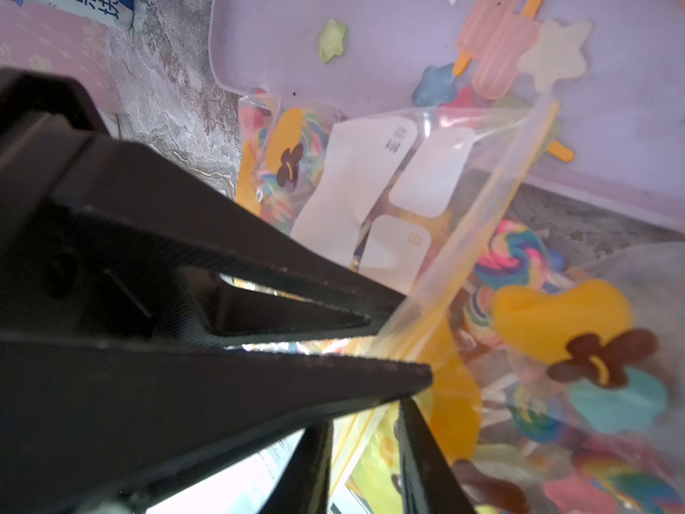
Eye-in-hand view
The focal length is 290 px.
What depth does the camera see pixel (302,22) at? Roughly is fine.
=> Roughly 18 centimetres.
What depth does the camera see pixel (410,181) at? Roughly is fine.
=> Roughly 9 centimetres.
What depth does the camera see pixel (328,274) at? Roughly is fine.
=> Roughly 7 centimetres.
What depth does the camera see pixel (148,86) at? Roughly is fine.
=> Roughly 36 centimetres.
What depth does the camera see pixel (580,482) at? Roughly is fine.
=> Roughly 10 centimetres.
What depth does the camera see pixel (79,35) at? Roughly is fine.
=> Roughly 48 centimetres.
What's the length of the vector from pixel (79,35) to pixel (580,482)? Roughly is fine.
=> Roughly 74 centimetres.
